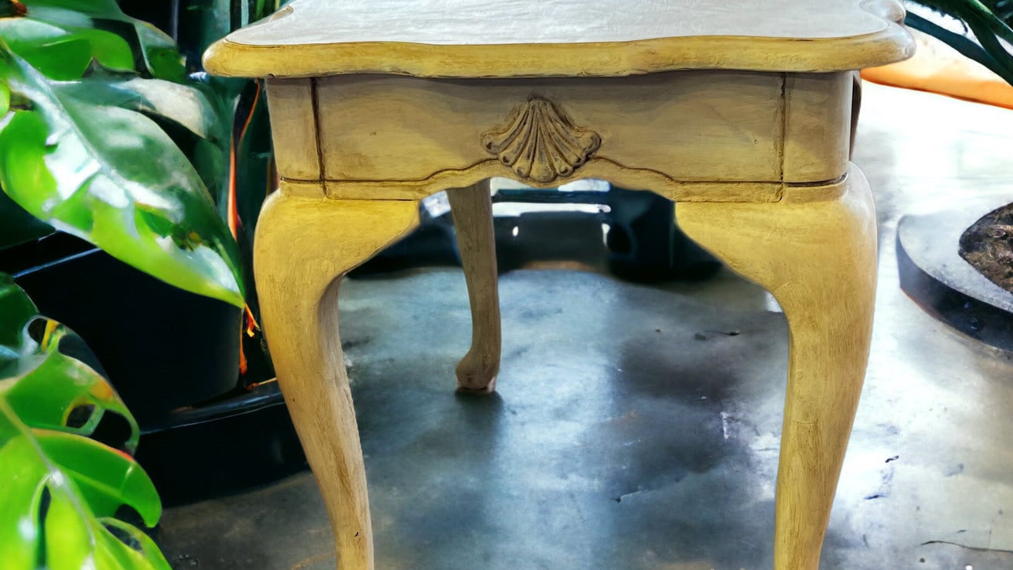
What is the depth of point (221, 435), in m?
1.157
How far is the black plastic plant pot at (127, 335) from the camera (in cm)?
106.4
